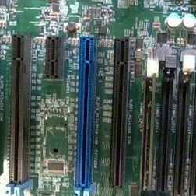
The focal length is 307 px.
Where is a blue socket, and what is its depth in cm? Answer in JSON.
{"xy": [86, 110], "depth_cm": 18.5}
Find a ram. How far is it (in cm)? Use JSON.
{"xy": [149, 141], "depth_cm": 18.7}
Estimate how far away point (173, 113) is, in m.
0.188
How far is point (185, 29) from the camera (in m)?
0.184
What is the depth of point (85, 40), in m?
0.180
